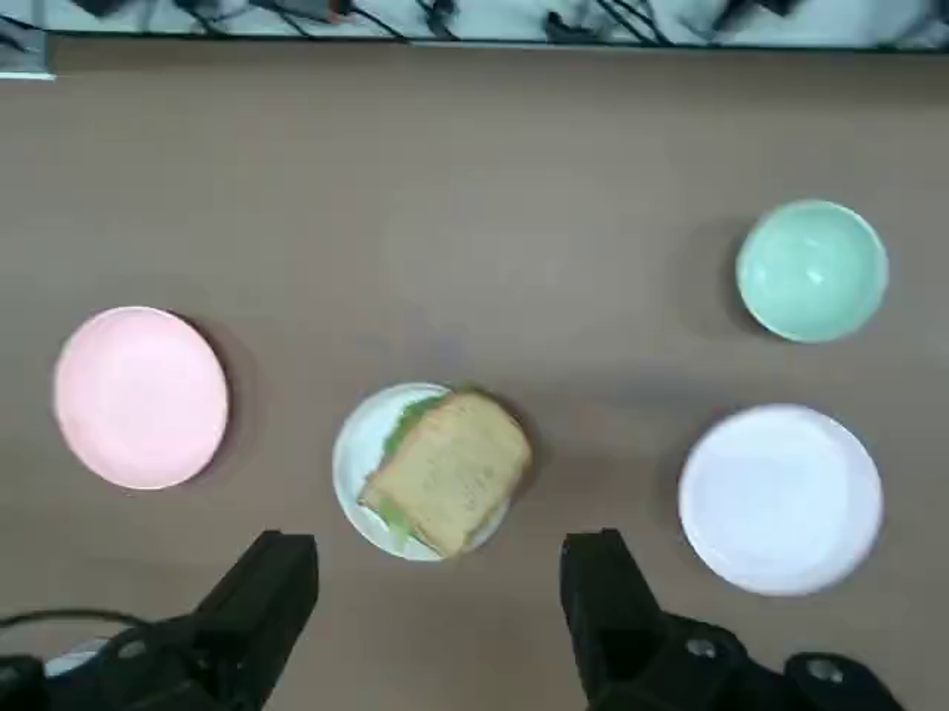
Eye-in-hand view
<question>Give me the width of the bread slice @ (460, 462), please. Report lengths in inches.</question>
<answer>Roughly 5.3 in.</answer>
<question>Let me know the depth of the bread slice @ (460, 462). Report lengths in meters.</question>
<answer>Roughly 0.536 m.</answer>
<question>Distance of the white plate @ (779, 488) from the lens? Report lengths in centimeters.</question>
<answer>I'd say 56.1 cm.</answer>
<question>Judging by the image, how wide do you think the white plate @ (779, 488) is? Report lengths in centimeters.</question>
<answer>Something like 18.6 cm.</answer>
